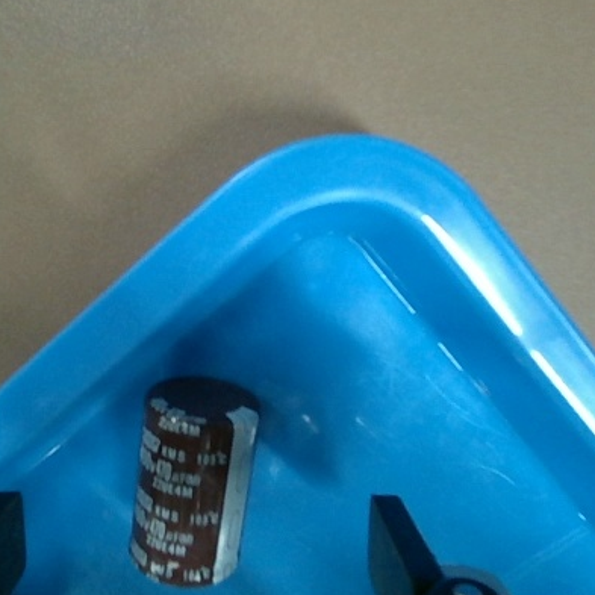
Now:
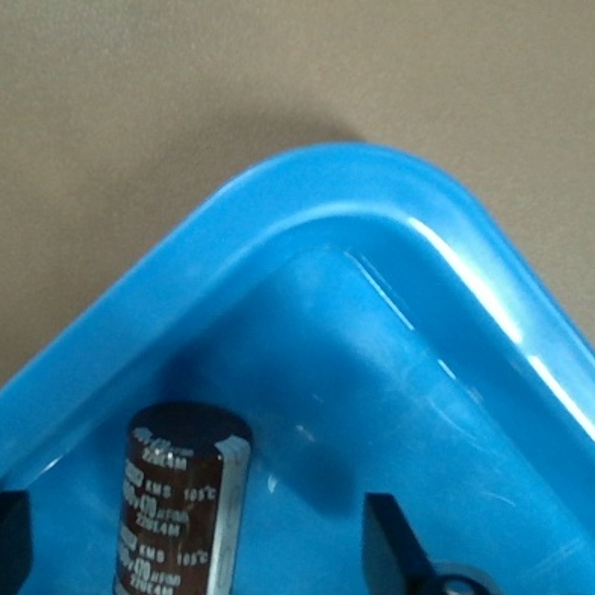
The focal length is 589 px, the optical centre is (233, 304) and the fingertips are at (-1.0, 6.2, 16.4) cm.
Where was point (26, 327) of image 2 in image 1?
[50, 305]
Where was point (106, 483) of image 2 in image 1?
[123, 451]
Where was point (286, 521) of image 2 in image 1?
[293, 488]
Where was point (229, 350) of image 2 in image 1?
[239, 328]
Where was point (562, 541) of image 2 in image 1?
[565, 529]
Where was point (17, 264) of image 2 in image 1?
[42, 246]
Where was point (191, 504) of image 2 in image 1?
[203, 468]
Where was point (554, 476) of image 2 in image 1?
[554, 462]
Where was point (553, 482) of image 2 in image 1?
[554, 468]
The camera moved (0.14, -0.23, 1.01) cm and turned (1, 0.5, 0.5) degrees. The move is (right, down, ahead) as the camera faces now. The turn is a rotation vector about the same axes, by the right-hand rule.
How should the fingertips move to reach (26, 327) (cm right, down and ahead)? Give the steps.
Same point in image 1: (50, 305)
Lens distortion: small
Without the rotation = (50, 305) rotated by (-1, -0.5, -0.5) degrees = (44, 317)
Disparity in x = 44 - 26 = 18 px
Pixels from centre = 44 - 233 = -189 px
Depth = (focal length · move right - pixels from centre · move ahead) / disparity = (589 · 0.14 - (-189) · 1.01) / 18 = (82.46 - (-190.89)) / 18 = 273.35 / 18 = 15.2 cm
Right of the camera = (x - centre x) · depth / focal length = (26 - 233) · 15.2 / 589 = -5.3 cm
Down from the camera = (y - centre y) · depth / focal length = (327 - 304) · 15.2 / 589 = 0.6 cm
From the fingertips = (right, down, depth) - fingertips = (-5.3, 0.6, 15.2) - (-1.0, 6.2, 16.4) = (-4.3, -5.6, -1.2) cm
Between the fingers? no
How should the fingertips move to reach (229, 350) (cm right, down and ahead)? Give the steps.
Same point in image 1: (239, 328)
Lens distortion: small
Without the rotation = (239, 328) rotated by (-1, -0.5, -0.5) degrees = (234, 338)
Disparity in y = 338 - 350 = -12 px
Pixels from centre = 338 - 304 = 34 px
Depth = (focal length · move down - pixels from centre · move ahead) / disparity = (589 · (-0.23) - 34 · 1.01) / (-12) = (-135.47 - 34.34) / (-12) = -169.81 / (-12) = 14.2 cm
Right of the camera = (x - centre x) · depth / focal length = (229 - 233) · 14.2 / 589 = -0.1 cm
Down from the camera = (y - centre y) · depth / focal length = (350 - 304) · 14.2 / 589 = 1.1 cm
From the fingertips = (right, down, depth) - fingertips = (-0.1, 1.1, 14.2) - (-1.0, 6.2, 16.4) = (0.9, -5.1, -2.2) cm
Between the fingers? no
